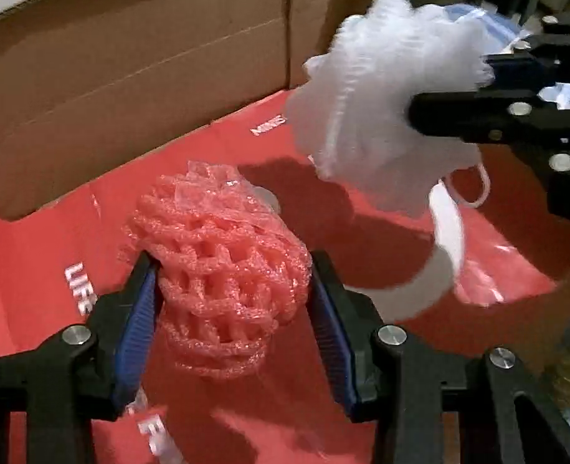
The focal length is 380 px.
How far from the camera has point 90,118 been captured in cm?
20.3

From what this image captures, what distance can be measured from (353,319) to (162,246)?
0.056m

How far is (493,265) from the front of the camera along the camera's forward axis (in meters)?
0.229

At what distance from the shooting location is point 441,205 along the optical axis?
251 mm

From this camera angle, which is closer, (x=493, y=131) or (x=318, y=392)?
(x=493, y=131)

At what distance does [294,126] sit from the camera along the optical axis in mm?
169

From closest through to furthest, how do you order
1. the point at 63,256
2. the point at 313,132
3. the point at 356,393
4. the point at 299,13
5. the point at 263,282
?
1. the point at 356,393
2. the point at 263,282
3. the point at 313,132
4. the point at 63,256
5. the point at 299,13

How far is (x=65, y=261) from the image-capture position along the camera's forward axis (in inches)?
8.30

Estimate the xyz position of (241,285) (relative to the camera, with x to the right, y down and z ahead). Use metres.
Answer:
(-0.011, 0.014, 0.100)

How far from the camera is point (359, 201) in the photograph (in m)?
0.249

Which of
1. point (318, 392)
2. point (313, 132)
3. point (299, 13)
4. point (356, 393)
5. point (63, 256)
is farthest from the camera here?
point (299, 13)

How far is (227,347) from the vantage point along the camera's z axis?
0.308ft

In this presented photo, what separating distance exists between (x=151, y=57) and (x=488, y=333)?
0.262m

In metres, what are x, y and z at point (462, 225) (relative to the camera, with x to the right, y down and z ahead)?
(0.121, 0.000, 0.244)

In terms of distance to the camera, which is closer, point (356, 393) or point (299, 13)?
point (356, 393)

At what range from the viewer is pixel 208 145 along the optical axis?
0.262m

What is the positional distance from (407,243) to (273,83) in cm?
15.6

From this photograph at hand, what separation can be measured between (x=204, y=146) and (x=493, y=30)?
1.247 ft

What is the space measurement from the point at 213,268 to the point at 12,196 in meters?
0.190

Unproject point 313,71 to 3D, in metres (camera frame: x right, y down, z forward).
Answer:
(0.013, -0.067, 0.153)

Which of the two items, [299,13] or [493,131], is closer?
[493,131]

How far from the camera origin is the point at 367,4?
0.253 m

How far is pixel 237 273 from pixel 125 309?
3.0cm
